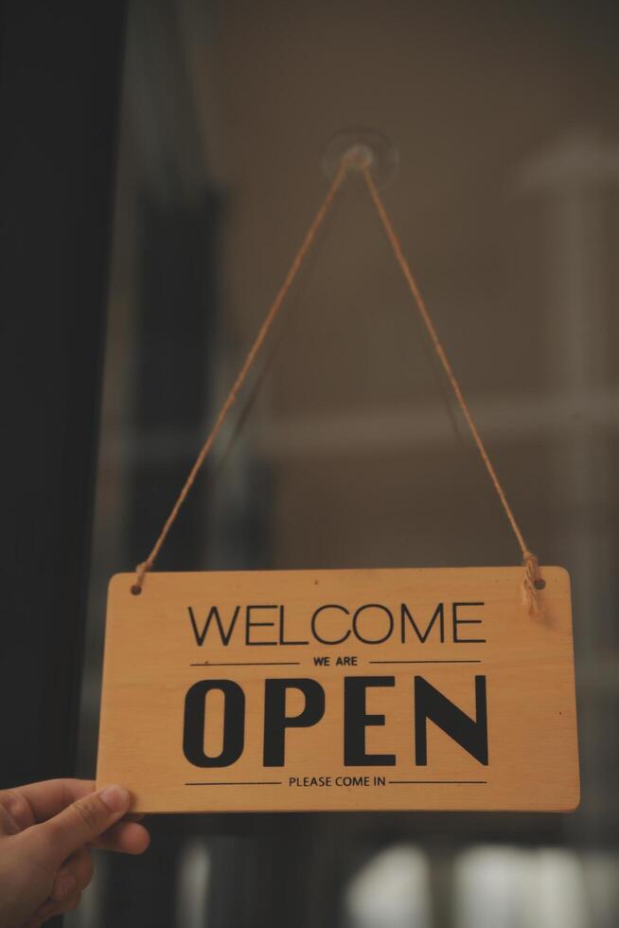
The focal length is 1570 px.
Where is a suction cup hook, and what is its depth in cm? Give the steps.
Location: (362, 154)
Edges: (325, 148), (398, 161)
Size in the image = √((398 - 325)² + (161 - 148)²) = 74 px
Real size ≈ 4.3 cm
Depth = focal length · real size / size in the image = 1570 · 4.3 / 74 = 91.2 cm
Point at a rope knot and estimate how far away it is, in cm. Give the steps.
Location: (532, 584)
Edges: (529, 551), (535, 615)
Size in the image = √((535 - 529)² + (615 - 551)²) = 64 px
Real size ≈ 3.0 cm
Depth = focal length · real size / size in the image = 1570 · 3.0 / 64 = 73.6 cm
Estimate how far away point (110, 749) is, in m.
0.739
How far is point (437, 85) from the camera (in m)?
0.915
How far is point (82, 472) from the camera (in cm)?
86.5
